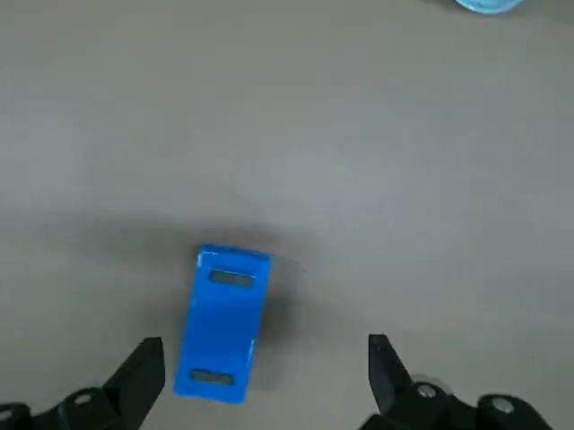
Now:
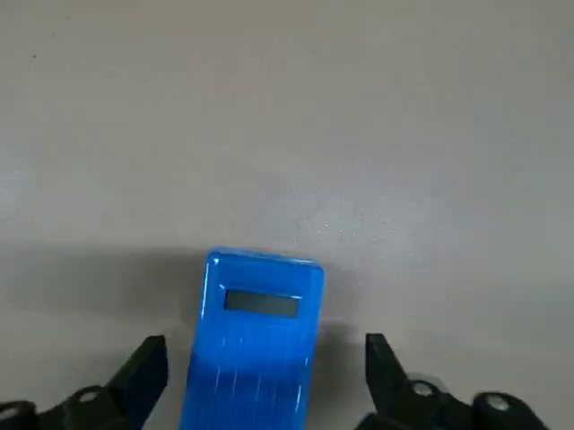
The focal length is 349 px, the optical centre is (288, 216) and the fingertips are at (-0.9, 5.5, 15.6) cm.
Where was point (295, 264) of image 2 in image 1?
[253, 257]
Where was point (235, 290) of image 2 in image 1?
[216, 271]
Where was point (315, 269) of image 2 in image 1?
[264, 259]
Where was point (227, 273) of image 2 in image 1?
[211, 261]
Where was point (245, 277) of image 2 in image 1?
[222, 264]
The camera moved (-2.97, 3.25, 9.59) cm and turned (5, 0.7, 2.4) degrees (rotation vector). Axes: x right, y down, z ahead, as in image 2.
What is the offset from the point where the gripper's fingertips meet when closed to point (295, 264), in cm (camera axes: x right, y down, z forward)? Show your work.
In image 1: (253, 257)
Lens distortion: small
Without the rotation = (253, 257) rotated by (-5, -0.7, -2.4) degrees = (251, 290)
Disparity in x = 251 - 295 = -44 px
Pixels from centre = 251 - 288 = -37 px
Depth = (focal length · move right - pixels from centre · move ahead) / disparity = (349 · (-2.97) - (-37) · 9.59) / (-44) = (-1036.53 - (-354.83)) / (-44) = -681.7 / (-44) = 15.5 cm
Right of the camera = (x - centre x) · depth / focal length = (295 - 288) · 15.5 / 349 = 0.3 cm
Down from the camera = (y - centre y) · depth / focal length = (264 - 216) · 15.5 / 349 = 2.1 cm
From the fingertips = (right, down, depth) - fingertips = (0.3, 2.1, 15.5) - (-0.9, 5.5, 15.6) = (1.2, -3.4, -0.1) cm
Is that point where the fingertips would close? no
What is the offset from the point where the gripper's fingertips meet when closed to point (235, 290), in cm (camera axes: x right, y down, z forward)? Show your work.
In image 1: (216, 271)
Lens distortion: small
Without the rotation = (216, 271) rotated by (-5, -0.7, -2.4) degrees = (213, 306)
Disparity in x = 213 - 235 = -22 px
Pixels from centre = 213 - 288 = -75 px
Depth = (focal length · move right - pixels from centre · move ahead) / disparity = (349 · (-2.97) - (-75) · 9.59) / (-22) = (-1036.53 - (-719.25)) / (-22) = -317.28 / (-22) = 14.4 cm
Right of the camera = (x - centre x) · depth / focal length = (235 - 288) · 14.4 / 349 = -2.2 cm
Down from the camera = (y - centre y) · depth / focal length = (290 - 216) · 14.4 / 349 = 3.1 cm
From the fingertips = (right, down, depth) - fingertips = (-2.2, 3.1, 14.4) - (-0.9, 5.5, 15.6) = (-1.3, -2.4, -1.2) cm
Is that point where the fingertips would close? no
